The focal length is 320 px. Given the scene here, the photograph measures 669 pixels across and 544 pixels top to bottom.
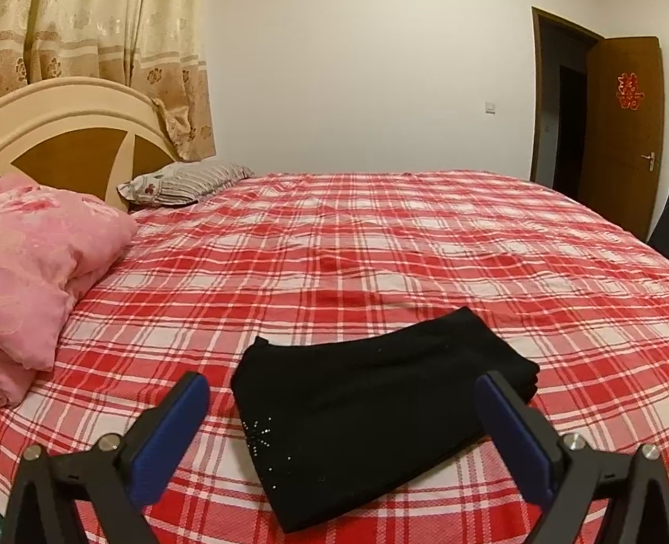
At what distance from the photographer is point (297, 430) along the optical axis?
0.233m

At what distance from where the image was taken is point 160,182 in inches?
41.14

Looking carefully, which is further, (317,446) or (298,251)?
(298,251)

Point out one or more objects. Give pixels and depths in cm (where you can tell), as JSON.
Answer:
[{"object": "folded pink quilt", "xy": [10, 271]}, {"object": "striped pillow", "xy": [187, 182], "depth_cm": 107.3}, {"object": "cream headboard", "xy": [36, 135]}, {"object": "red plaid bed", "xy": [401, 250], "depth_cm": 62.9}, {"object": "brown door", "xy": [621, 130]}]

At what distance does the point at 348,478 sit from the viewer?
0.199m

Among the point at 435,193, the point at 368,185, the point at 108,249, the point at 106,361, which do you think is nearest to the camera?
the point at 106,361

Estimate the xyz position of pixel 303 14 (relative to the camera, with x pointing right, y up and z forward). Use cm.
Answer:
(-22.9, 185.0, 174.2)

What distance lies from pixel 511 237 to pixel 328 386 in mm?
634

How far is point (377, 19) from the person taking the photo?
1764 mm

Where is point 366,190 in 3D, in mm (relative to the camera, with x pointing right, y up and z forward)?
(116, 294, 1123)

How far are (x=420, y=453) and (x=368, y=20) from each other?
2.511 metres

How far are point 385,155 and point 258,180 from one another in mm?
1191

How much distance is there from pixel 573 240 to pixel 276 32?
7.352ft

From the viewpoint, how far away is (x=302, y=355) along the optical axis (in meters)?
0.300

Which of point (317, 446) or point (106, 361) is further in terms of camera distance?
point (106, 361)

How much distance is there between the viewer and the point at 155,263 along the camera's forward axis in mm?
601

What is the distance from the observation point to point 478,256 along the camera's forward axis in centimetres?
61.7

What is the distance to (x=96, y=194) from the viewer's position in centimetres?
86.1
